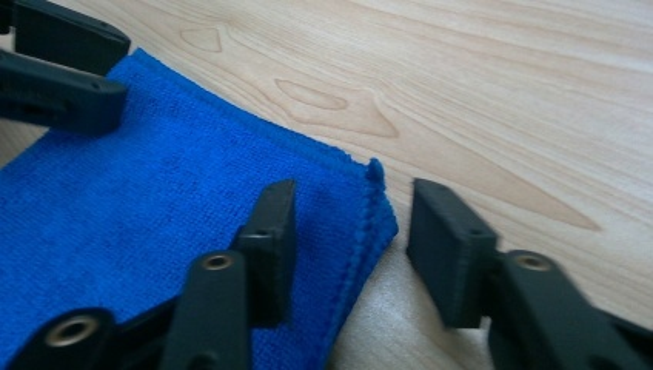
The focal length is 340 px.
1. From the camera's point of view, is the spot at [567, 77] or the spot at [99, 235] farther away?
the spot at [567, 77]
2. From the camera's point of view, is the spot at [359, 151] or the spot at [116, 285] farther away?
the spot at [359, 151]
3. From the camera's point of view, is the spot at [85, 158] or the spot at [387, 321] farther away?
the spot at [85, 158]
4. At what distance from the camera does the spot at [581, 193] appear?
11.2 centimeters
